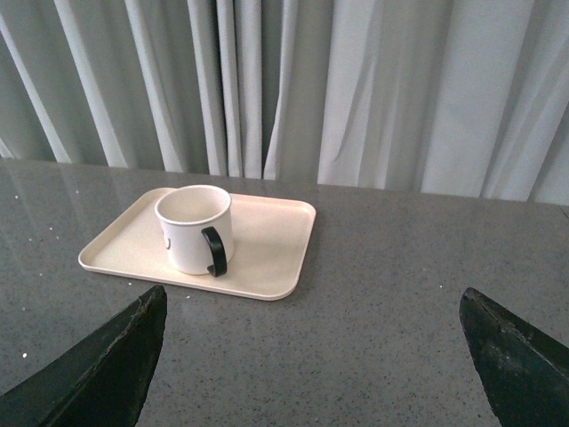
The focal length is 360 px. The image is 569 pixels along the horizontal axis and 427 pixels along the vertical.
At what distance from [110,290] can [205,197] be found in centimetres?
17.0

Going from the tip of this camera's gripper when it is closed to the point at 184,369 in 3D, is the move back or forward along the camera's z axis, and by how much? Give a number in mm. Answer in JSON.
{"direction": "forward", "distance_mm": 248}

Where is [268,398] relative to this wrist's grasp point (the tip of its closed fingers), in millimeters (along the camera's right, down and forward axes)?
(-23, 143, 223)

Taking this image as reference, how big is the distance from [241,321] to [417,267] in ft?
0.804

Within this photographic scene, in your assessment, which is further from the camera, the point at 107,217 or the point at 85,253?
the point at 107,217

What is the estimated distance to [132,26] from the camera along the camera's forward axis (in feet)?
1.913

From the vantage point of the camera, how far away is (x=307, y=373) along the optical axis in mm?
344

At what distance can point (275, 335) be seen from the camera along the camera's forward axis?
38.2cm

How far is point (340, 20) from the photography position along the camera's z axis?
0.506 meters

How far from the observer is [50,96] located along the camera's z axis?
70.9 centimetres

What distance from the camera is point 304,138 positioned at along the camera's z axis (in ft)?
2.151

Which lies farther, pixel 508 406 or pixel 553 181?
pixel 553 181

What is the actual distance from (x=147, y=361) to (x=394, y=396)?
302 millimetres

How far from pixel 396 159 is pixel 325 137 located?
13.3 cm

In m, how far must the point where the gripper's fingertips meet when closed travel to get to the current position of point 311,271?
0.374

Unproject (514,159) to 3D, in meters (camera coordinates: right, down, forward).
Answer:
(0.372, -0.094, 0.568)

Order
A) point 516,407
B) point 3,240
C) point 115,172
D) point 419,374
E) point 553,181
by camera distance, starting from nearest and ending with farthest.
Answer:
point 516,407
point 419,374
point 3,240
point 553,181
point 115,172

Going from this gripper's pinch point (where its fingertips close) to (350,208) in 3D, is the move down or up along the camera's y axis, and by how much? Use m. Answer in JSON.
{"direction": "up", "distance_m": 0.038}

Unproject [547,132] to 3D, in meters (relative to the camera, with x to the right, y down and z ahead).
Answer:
(0.395, -0.128, 0.527)

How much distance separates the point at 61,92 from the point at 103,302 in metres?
0.522

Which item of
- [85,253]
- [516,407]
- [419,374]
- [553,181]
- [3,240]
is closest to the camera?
[516,407]

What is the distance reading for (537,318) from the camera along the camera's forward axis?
0.399m

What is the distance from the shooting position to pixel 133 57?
643mm

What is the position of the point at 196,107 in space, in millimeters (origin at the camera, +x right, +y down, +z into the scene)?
(-167, -210, 671)

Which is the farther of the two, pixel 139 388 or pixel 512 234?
pixel 512 234

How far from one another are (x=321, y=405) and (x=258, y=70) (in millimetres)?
495

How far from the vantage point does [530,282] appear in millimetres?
449
